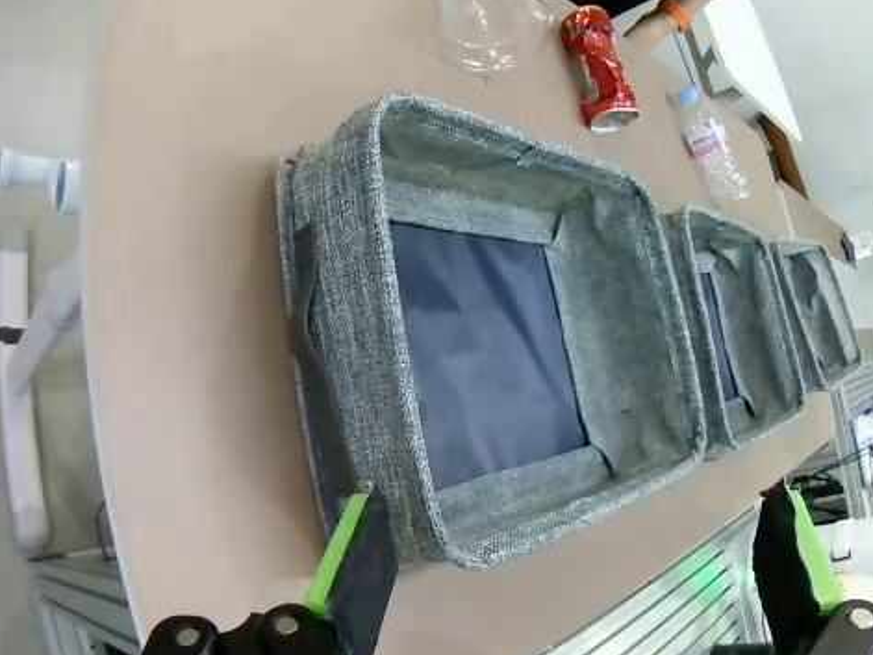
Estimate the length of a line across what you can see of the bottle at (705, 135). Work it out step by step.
Real size ~ 16.8 cm
Edges: (686, 87), (732, 201)
Apparent size = sqrt((732 - 686)**2 + (201 - 87)**2) = 123 px
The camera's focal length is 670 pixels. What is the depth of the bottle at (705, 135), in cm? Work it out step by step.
Depth = focal length * real size / apparent size = 670 * 16.8 / 123 = 91.5 cm
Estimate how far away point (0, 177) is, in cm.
85.5
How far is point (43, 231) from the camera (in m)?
0.906
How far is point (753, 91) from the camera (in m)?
1.340
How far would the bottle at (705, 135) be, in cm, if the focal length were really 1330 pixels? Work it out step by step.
Depth = focal length * real size / apparent size = 1330 * 16.8 / 123 = 181.7 cm
